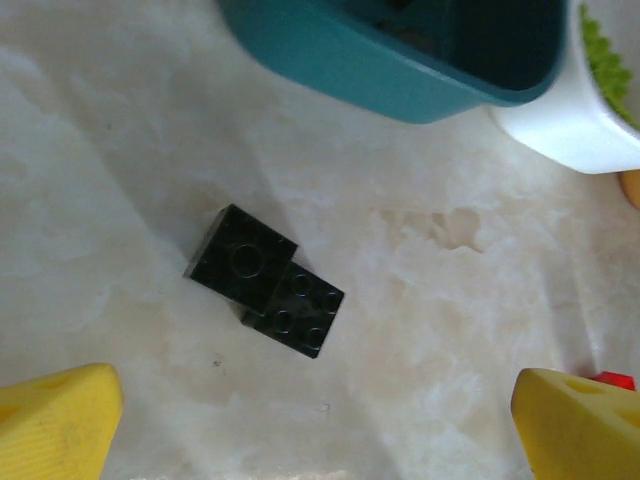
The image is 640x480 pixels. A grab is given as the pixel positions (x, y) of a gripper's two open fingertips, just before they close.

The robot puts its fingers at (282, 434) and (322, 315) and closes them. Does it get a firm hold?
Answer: No

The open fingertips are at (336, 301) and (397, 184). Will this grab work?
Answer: No

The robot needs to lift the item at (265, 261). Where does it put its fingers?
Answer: [[229, 349], [294, 225]]

